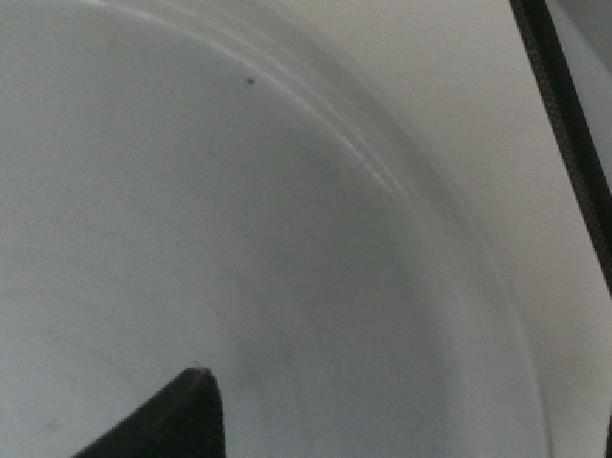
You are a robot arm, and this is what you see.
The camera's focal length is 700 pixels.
Q: Give me the range from the camera to the surface at (278, 153). In centimetres, please. Reply in plain English.
A: 11.6 cm from the camera.
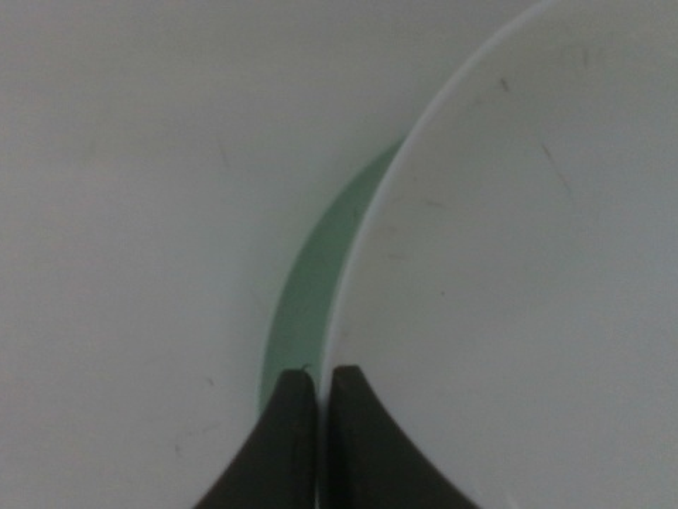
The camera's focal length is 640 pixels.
Q: Give me the range from the camera to the surface at (421, 72). In centimetres, please. Reply in plain English.
A: 21.5 cm from the camera.
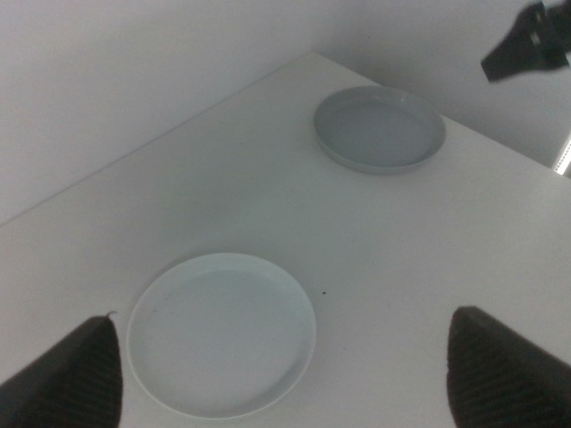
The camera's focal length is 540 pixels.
Q: Give me the range from the camera to the surface at (556, 25). In centimetres, please. Reply in plain English.
A: 38.0 cm from the camera.
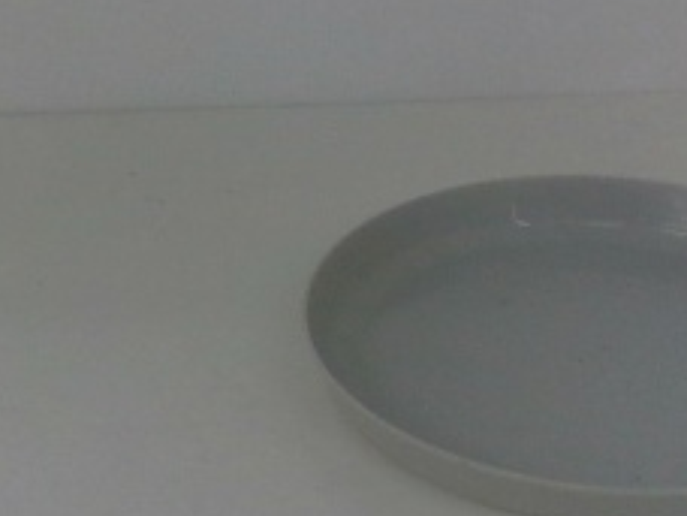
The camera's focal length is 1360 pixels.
Q: Give me the range from the camera to the surface at (137, 248). In centimetres, please. Reply in plain English.
A: 51.2 cm from the camera.
